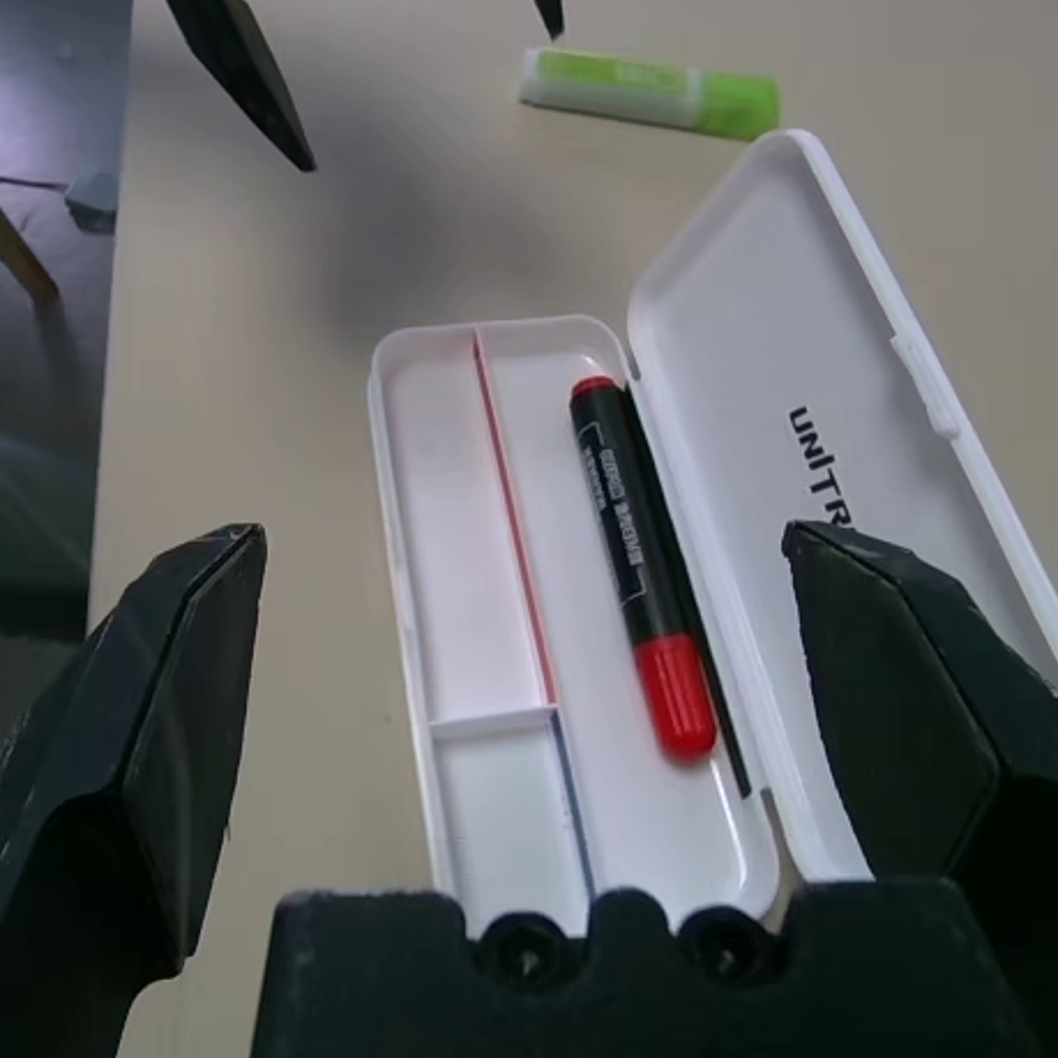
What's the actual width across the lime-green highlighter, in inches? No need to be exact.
1
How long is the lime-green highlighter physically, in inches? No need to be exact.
4
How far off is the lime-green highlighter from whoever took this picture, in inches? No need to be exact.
15
